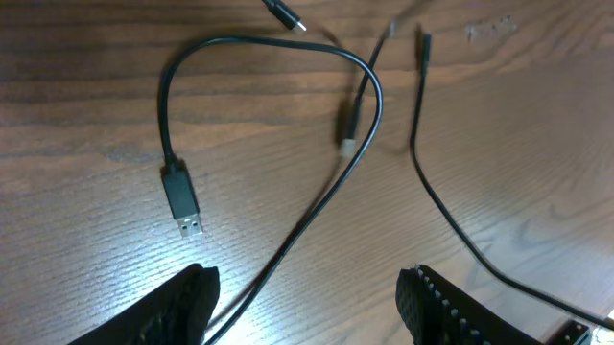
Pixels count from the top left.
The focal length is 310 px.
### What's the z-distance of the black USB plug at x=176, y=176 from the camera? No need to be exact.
18 centimetres

